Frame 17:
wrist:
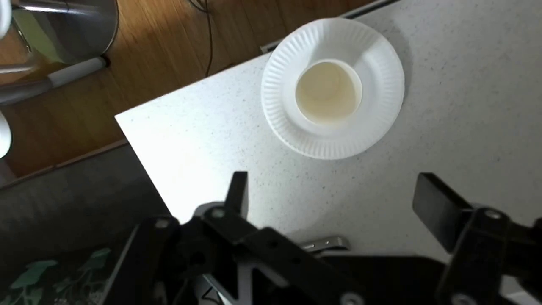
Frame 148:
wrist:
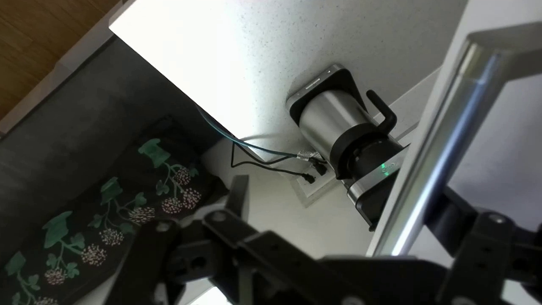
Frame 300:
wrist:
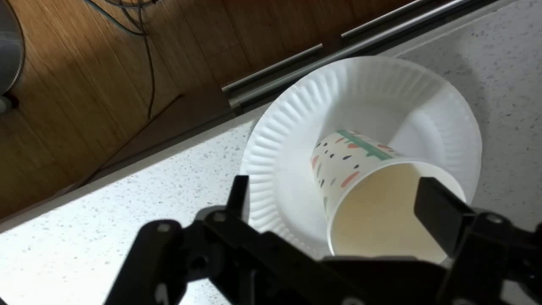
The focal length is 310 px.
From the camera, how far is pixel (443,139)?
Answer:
28.4 centimeters
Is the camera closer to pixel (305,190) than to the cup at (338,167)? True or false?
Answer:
False
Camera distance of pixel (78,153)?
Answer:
115.0 centimeters
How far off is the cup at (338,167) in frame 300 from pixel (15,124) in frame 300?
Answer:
130.3 centimeters
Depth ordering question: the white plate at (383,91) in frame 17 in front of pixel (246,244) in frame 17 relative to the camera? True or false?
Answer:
False
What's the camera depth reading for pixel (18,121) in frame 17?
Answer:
151.5 centimeters
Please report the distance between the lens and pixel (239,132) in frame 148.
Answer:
76.4 centimeters
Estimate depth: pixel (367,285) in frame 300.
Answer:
8.5 centimeters
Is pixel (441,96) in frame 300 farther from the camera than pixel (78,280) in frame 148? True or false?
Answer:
False
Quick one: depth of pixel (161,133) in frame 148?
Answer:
107.3 centimeters
